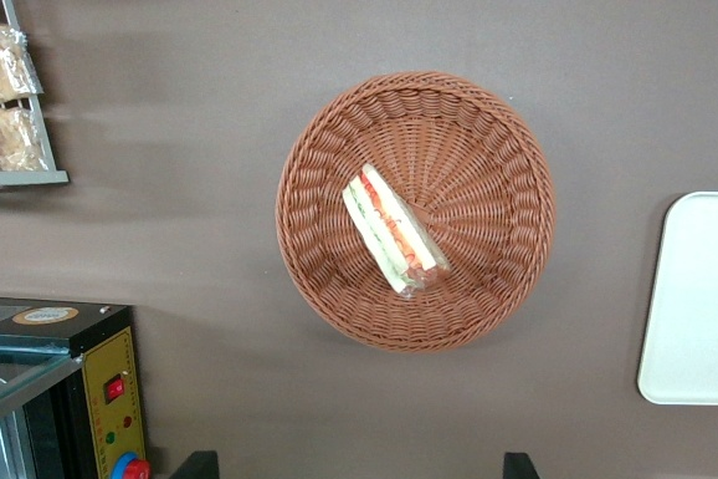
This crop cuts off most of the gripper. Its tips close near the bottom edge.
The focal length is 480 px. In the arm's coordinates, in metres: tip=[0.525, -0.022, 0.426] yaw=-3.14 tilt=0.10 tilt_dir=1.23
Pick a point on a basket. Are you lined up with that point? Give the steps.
Basket: at (451, 148)
Spot straight below the gripper: (396, 277)
Error right in the image ≈ 0.057 m
Error up in the image ≈ 0.119 m
Image right, in the arm's axes = (cos(yaw), sin(yaw)) = (cos(-3.14), sin(-3.14)) = (-1.000, -0.002)
Image up, in the arm's axes = (-sin(yaw), cos(yaw)) = (0.002, -1.000)
Move = error right × image right + error up × image up = 0.057 × (-1.000, -0.002) + 0.119 × (0.002, -1.000) = (-0.057, -0.119) m
New position = tip + move = (0.525, -0.022) + (-0.057, -0.119) = (0.468, -0.141) m
Length of the move = √((-0.057)² + (-0.119)²) = 0.132 m
Lined up (within 0.02 m)? 0.132 ≥ 0.02, so no
